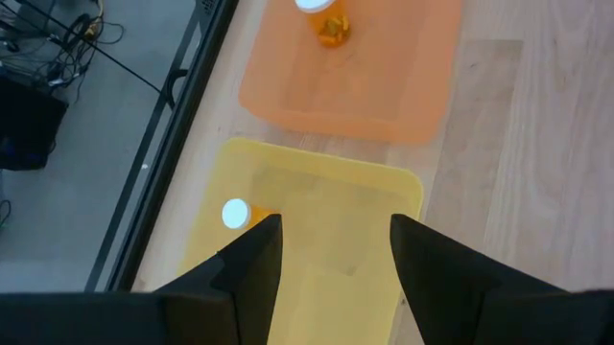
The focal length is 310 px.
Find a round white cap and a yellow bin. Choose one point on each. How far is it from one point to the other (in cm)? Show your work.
Round white cap: pixel (235, 211), depth ≈ 26.9 cm
Yellow bin: pixel (336, 195), depth ≈ 30.6 cm
Offset in the image plane ≈ 9.1 cm
Depth offset = 30.6 − 26.9 = 3.7 cm
Distance = √(offset in the image plane² + depth offset²) = √(9.1² + 3.7²) = 9.8 cm
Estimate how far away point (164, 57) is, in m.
1.755
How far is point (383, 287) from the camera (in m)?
0.270
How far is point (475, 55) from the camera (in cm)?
29.3
